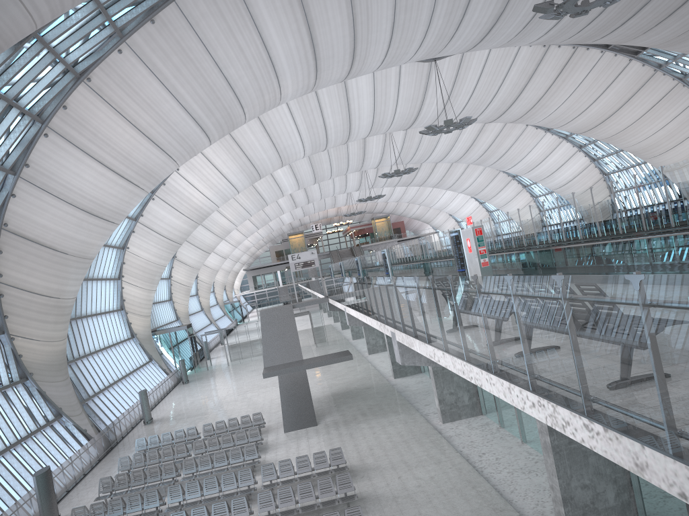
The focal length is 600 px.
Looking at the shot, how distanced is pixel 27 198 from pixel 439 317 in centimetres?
2144

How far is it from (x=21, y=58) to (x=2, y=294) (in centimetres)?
1066

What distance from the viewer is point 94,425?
29461mm

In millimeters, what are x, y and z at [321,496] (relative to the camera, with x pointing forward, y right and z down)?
(15907, -601, 6359)

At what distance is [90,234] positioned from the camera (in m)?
27.6

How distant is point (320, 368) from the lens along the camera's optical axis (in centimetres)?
3985

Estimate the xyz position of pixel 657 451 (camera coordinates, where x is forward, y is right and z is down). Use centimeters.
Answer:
(350, 184, 114)

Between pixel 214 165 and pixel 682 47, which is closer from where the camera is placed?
pixel 682 47

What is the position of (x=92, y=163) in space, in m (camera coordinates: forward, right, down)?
(25.03, -10.57, -3.96)

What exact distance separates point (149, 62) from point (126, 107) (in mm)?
2169

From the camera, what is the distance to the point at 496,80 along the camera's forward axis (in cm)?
4451

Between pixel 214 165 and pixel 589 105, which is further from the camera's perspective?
pixel 589 105

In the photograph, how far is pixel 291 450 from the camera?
2237 centimetres

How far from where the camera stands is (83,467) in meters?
24.9

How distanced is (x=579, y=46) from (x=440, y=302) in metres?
40.7

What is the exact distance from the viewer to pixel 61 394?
1097 inches

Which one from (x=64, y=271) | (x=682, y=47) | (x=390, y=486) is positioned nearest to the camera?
(x=390, y=486)

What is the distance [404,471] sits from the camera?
17.9 metres

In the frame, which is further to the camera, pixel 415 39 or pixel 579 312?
pixel 415 39

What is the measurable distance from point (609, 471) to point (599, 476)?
0.23 m

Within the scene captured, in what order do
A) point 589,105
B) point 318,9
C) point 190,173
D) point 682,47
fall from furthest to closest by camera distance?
point 589,105 > point 190,173 > point 682,47 > point 318,9

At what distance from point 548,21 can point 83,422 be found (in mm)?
30648

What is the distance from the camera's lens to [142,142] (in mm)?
25997
